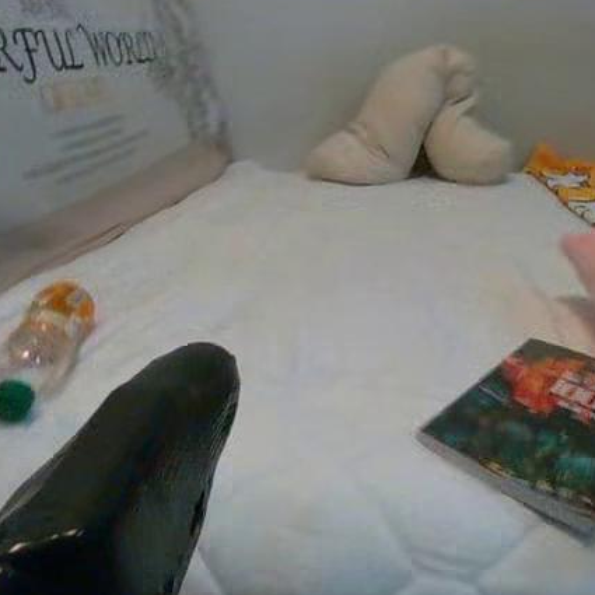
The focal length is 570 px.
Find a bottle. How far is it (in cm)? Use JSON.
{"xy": [35, 359], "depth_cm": 48.2}
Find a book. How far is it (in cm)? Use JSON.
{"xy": [524, 429], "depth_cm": 44.4}
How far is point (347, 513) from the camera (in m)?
0.395
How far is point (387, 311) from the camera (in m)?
0.652
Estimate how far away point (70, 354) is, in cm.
52.5
